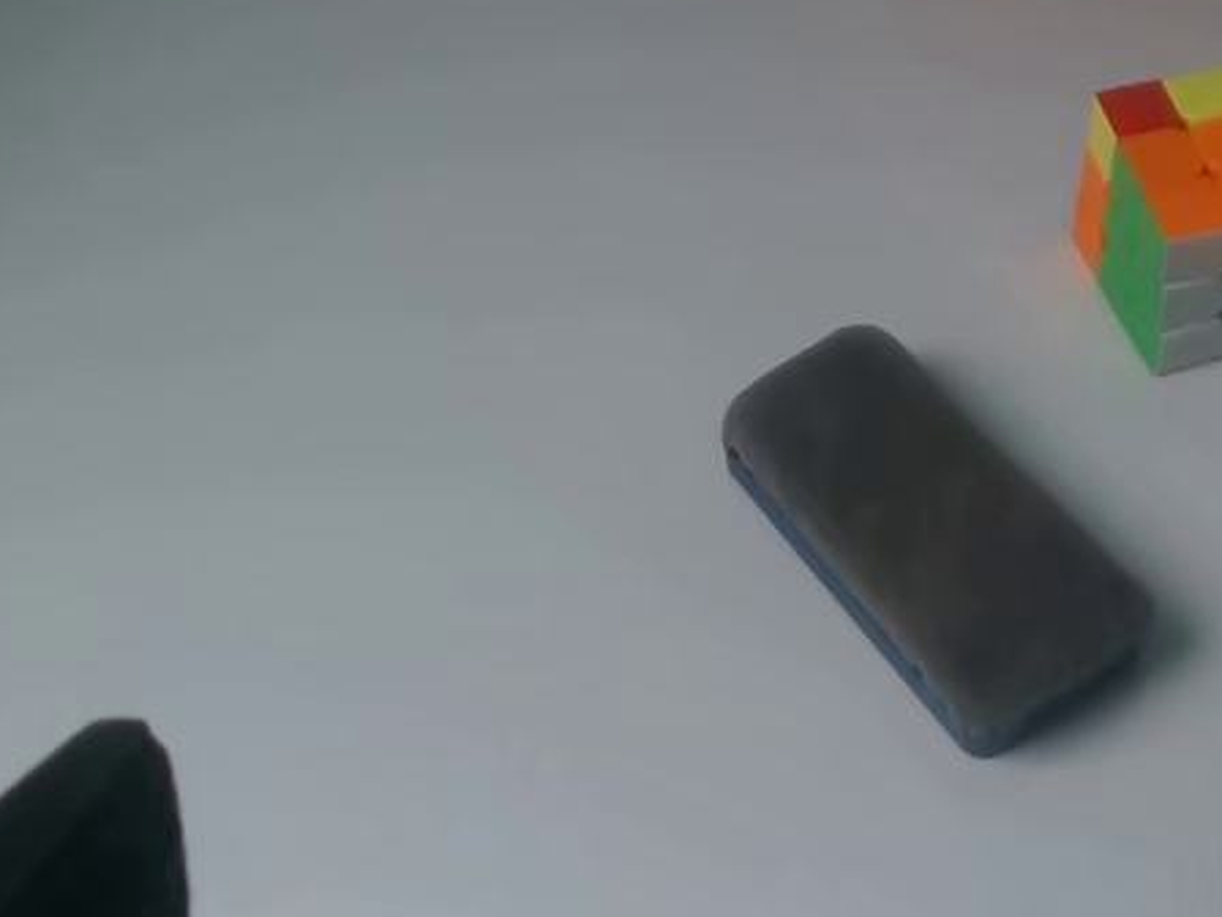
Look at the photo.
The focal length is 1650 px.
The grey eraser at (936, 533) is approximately 56 mm in width.
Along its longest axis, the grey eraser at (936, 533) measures 113 mm.
